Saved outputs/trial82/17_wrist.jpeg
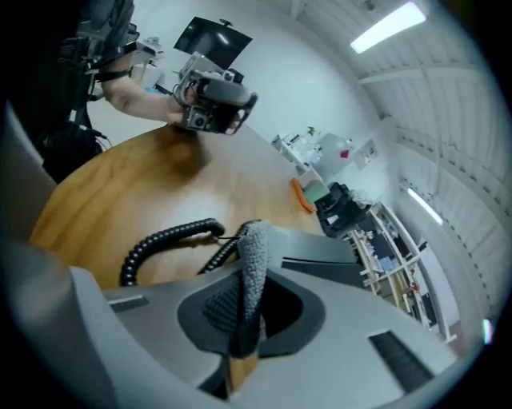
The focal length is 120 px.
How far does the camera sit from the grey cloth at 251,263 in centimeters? 8.3 cm
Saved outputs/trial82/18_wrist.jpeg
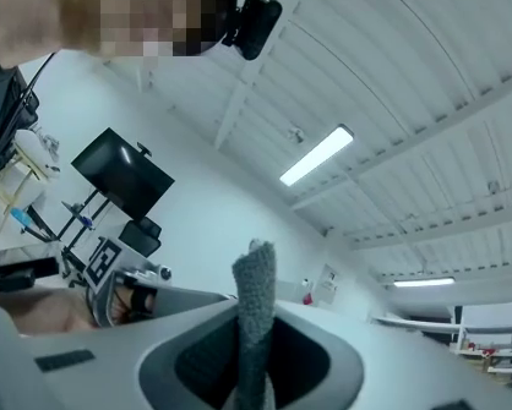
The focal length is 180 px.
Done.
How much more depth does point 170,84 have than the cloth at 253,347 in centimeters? 252.7 cm
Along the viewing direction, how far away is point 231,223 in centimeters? 286.9 cm
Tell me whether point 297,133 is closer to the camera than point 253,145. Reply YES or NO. YES
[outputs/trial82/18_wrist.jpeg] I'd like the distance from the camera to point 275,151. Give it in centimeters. 279.6 cm
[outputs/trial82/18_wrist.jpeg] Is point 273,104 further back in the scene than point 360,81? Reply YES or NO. YES
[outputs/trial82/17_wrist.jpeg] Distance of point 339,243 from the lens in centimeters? 17.8 cm
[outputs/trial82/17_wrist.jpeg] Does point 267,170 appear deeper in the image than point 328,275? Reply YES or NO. YES
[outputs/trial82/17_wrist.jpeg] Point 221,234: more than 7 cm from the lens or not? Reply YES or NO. YES
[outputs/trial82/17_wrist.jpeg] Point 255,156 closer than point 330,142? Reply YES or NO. YES
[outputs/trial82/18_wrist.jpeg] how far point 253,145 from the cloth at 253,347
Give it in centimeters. 302.1 cm
